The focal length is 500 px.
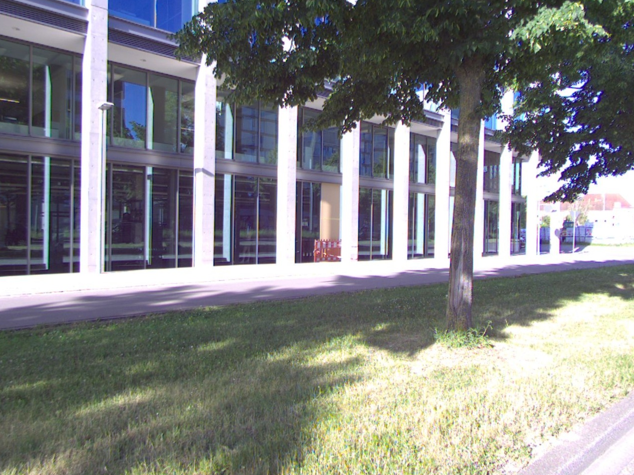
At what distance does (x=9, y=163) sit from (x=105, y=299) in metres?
18.1

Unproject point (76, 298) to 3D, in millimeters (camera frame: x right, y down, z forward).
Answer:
(-4678, 1139, 9300)

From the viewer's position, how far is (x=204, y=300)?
967 cm

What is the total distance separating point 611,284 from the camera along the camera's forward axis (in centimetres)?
1495

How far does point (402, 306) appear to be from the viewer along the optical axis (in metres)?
9.53

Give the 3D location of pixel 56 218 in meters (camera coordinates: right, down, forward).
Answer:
(-8.76, -0.61, 15.96)

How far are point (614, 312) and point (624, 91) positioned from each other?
5723mm

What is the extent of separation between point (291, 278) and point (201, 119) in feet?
20.1

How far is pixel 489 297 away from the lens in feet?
36.3

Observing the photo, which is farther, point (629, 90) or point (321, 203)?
point (321, 203)

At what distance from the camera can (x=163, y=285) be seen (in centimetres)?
1140

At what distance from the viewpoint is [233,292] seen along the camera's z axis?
10.8m

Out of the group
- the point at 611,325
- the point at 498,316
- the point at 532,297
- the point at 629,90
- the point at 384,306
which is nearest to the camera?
the point at 611,325

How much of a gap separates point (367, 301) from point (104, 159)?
859cm

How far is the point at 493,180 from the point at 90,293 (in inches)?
1181

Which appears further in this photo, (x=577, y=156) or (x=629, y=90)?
(x=577, y=156)

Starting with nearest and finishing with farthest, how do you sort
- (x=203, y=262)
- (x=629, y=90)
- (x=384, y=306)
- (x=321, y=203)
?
(x=384, y=306) < (x=629, y=90) < (x=203, y=262) < (x=321, y=203)

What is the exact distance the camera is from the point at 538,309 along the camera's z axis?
9475 millimetres

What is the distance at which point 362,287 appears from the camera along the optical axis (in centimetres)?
1276

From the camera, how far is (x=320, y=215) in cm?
2285

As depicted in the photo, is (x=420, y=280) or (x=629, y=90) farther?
(x=420, y=280)

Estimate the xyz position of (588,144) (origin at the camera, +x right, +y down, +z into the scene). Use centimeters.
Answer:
(726, -242, 1413)

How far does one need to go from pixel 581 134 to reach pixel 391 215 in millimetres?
15910
